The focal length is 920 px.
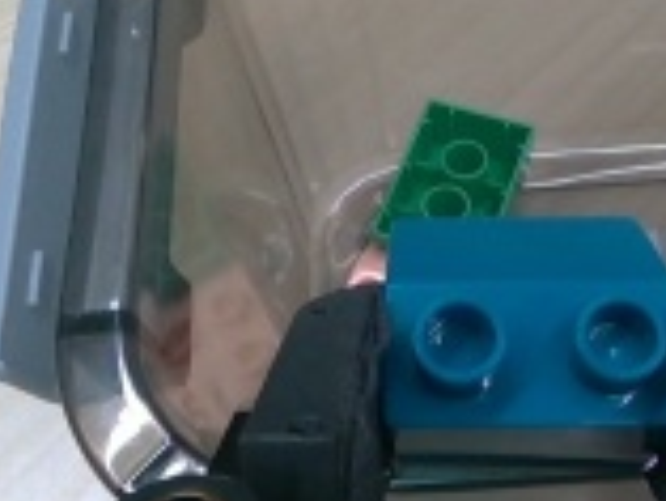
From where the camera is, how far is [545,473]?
98 mm

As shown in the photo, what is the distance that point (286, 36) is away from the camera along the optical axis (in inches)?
12.64

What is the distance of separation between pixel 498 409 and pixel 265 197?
5.45 inches

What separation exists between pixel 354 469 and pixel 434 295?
27 mm

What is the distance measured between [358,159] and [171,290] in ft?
0.503

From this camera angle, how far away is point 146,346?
0.129 m

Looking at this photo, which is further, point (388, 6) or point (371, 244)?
point (388, 6)

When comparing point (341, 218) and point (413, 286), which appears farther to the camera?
point (341, 218)

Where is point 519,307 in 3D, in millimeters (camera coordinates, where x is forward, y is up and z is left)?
(97, -6, -20)

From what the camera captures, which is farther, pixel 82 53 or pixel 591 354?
pixel 82 53

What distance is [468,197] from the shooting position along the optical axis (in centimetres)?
25.3

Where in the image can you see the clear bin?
(188, 193)

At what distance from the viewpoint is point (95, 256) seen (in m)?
0.134

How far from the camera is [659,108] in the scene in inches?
11.43

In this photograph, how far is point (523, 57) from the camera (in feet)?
1.007

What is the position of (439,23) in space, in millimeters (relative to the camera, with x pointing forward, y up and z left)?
(318, 77, -37)

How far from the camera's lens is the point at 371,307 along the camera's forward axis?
0.103 meters

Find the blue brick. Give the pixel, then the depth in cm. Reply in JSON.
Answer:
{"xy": [532, 329], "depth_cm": 9.7}

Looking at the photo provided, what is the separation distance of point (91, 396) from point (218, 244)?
0.200 feet
